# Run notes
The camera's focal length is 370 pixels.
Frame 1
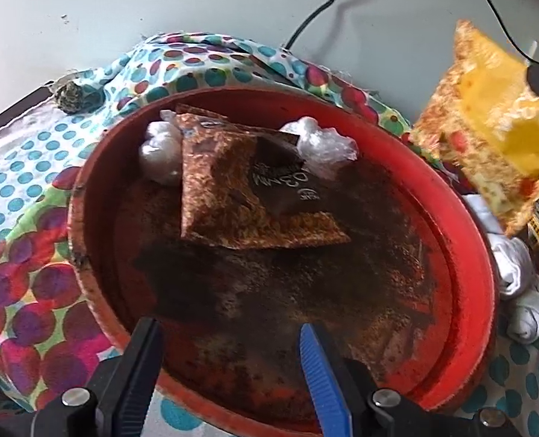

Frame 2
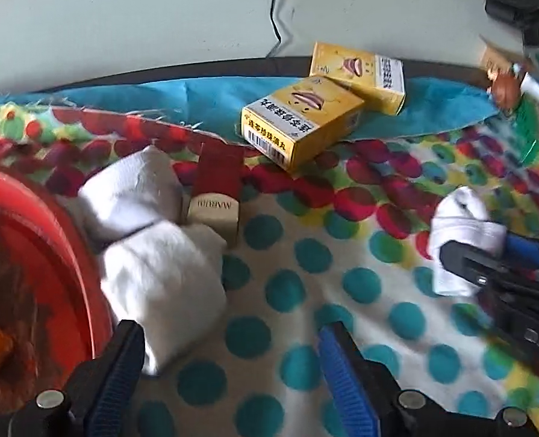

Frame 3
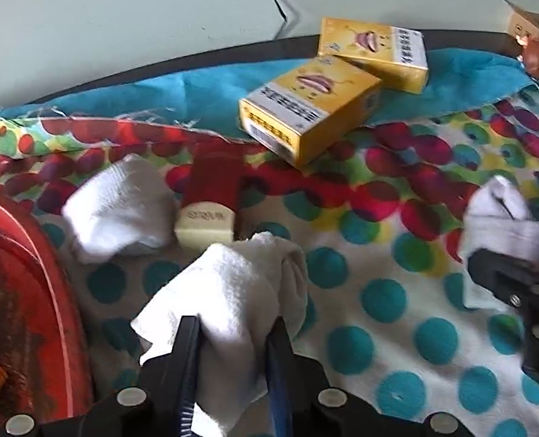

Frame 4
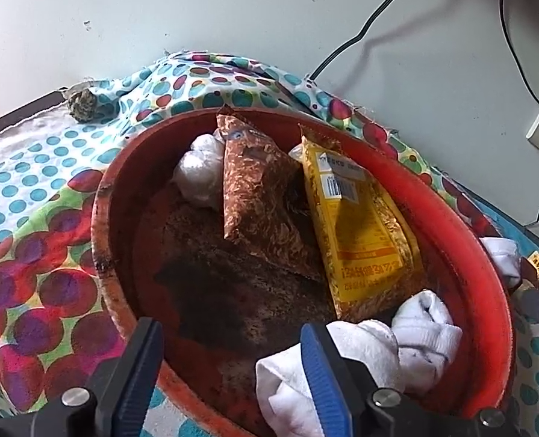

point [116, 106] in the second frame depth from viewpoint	288 mm
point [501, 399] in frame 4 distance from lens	179 mm
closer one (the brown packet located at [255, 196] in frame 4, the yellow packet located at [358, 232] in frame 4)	the brown packet
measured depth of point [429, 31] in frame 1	417 mm
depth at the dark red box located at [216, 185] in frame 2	213 mm
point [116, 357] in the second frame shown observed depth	87 mm
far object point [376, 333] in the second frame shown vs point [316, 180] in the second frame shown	point [316, 180] in the second frame shown
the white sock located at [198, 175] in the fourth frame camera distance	252 mm
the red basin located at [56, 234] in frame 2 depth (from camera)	182 mm
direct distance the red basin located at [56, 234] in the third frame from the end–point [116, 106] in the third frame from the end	151 mm
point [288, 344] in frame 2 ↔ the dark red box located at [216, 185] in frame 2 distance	99 mm
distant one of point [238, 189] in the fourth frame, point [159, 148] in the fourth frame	point [159, 148] in the fourth frame
